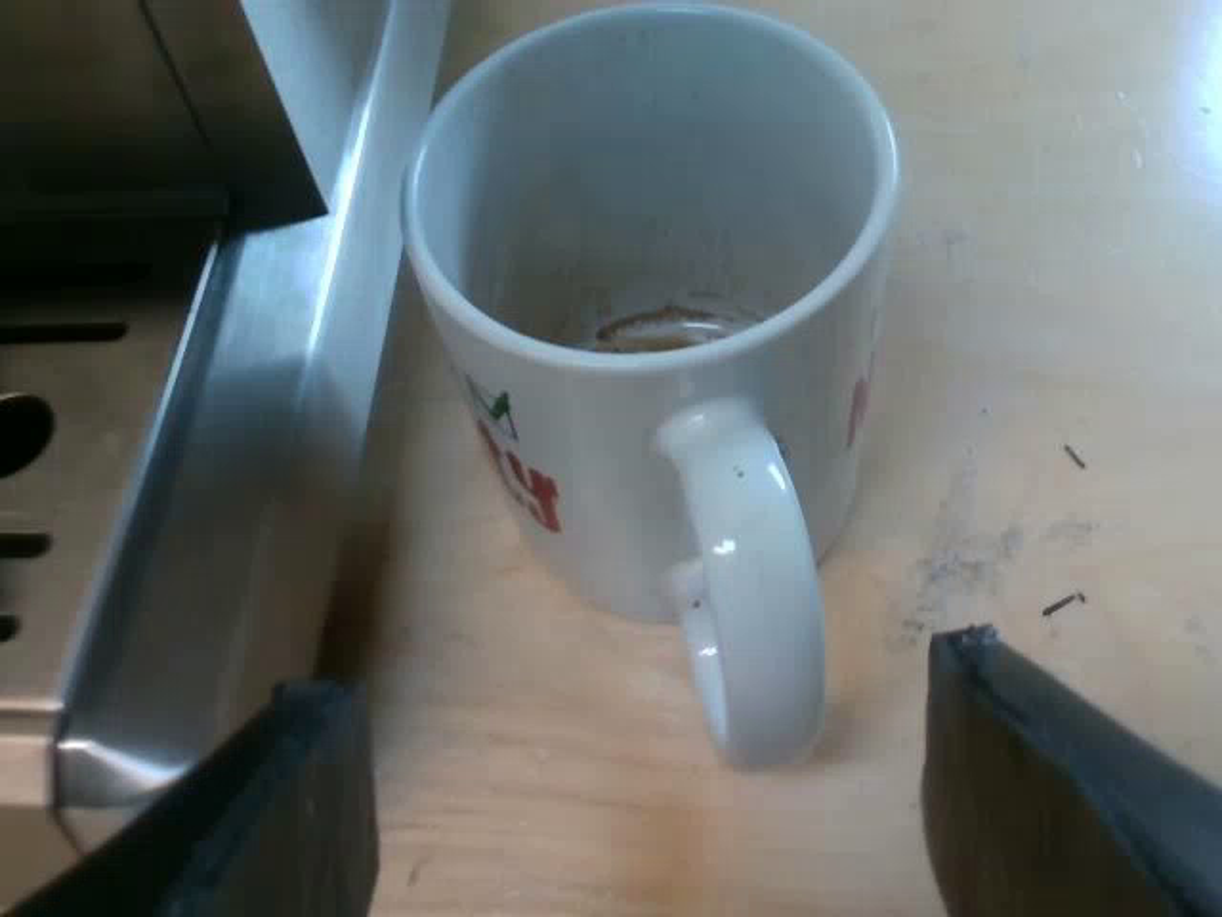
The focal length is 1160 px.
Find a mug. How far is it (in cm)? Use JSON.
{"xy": [652, 362], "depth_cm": 17.3}
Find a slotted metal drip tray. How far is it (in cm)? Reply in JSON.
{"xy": [92, 436], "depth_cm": 22.3}
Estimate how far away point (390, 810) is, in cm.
23.9
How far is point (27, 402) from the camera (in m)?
0.23
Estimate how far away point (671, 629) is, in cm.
25.4
